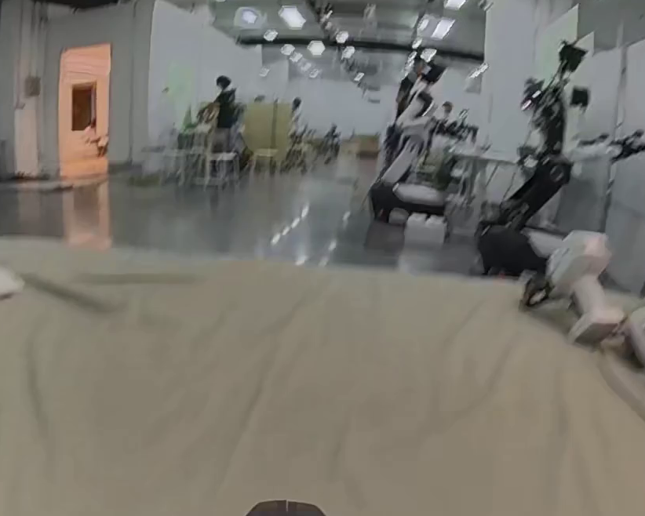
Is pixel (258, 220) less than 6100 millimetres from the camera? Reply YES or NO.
YES.
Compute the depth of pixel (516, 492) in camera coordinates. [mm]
348 millimetres.
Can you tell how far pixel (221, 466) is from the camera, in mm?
359 millimetres.
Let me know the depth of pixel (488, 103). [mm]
5379 millimetres.
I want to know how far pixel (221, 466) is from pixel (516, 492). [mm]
274 millimetres.
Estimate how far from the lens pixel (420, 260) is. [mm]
2983 millimetres.
